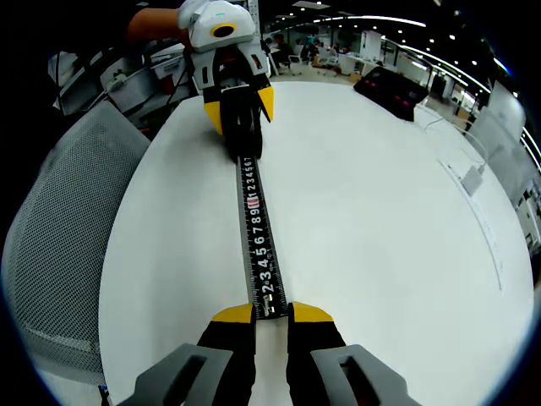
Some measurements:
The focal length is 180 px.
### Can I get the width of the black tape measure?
2.5 centimetres

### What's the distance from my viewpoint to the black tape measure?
11.6 centimetres

